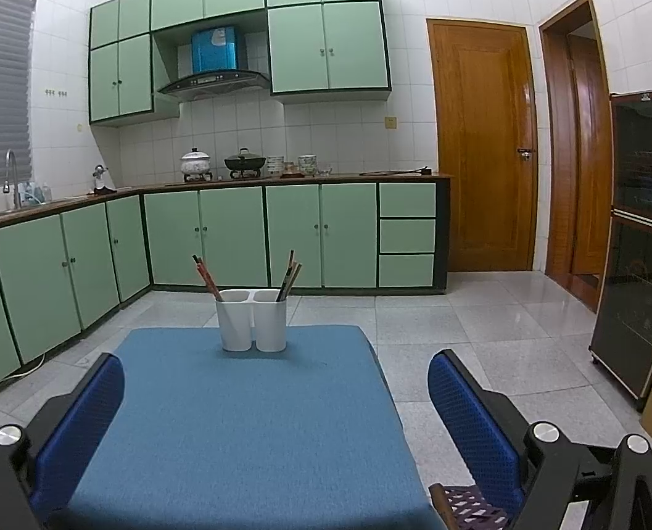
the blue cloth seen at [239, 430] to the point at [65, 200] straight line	210 cm
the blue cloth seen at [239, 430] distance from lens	56 cm
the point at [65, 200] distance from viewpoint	192 cm
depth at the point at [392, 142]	278 cm
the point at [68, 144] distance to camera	227 cm
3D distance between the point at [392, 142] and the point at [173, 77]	186 cm
